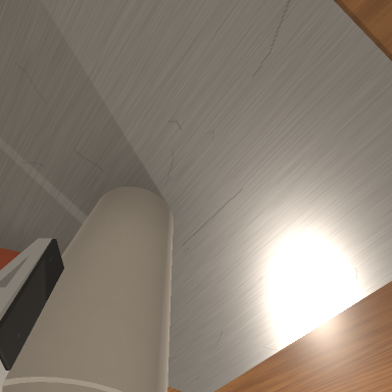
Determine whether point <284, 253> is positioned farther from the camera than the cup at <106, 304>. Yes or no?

yes

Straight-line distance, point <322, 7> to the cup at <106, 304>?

About 14.6 cm apart.

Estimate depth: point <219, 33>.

Around 14.9 cm.

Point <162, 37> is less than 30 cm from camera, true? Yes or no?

yes

